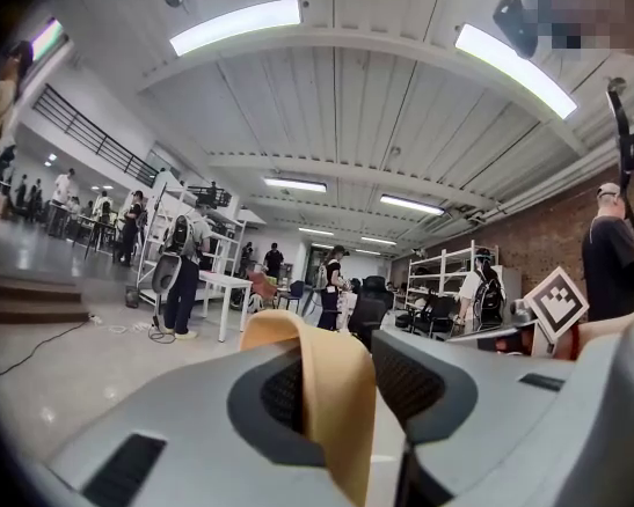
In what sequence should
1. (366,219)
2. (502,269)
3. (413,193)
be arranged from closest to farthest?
(502,269) < (413,193) < (366,219)

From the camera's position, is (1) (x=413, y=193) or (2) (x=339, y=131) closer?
(2) (x=339, y=131)

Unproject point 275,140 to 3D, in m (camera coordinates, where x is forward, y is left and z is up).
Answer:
(2.422, 0.686, 1.726)

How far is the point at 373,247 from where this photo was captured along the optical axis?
5382mm

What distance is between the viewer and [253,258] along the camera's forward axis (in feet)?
18.345

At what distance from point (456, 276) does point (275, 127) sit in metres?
4.043

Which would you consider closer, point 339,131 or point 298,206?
point 339,131

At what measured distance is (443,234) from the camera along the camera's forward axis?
3927mm

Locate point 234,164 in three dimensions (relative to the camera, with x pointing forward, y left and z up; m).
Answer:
(2.934, 1.549, 1.605)

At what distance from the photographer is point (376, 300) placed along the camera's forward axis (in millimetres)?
1891

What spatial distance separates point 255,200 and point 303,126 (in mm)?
3126

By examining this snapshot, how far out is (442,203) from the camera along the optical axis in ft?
9.609

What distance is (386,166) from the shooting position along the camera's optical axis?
2438mm

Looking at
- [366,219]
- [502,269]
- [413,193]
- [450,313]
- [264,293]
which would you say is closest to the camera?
[502,269]

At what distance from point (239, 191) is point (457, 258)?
18.002ft

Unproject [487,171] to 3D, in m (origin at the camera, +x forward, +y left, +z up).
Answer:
(1.696, -2.457, 1.219)

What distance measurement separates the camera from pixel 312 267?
5.593 meters

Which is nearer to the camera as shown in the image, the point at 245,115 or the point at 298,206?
the point at 245,115

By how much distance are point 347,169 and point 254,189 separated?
274.5 cm

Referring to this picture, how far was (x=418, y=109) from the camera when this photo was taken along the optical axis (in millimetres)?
1318

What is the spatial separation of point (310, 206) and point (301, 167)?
6.337 feet

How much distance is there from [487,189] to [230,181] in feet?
17.388

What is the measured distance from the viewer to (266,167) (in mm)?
2874
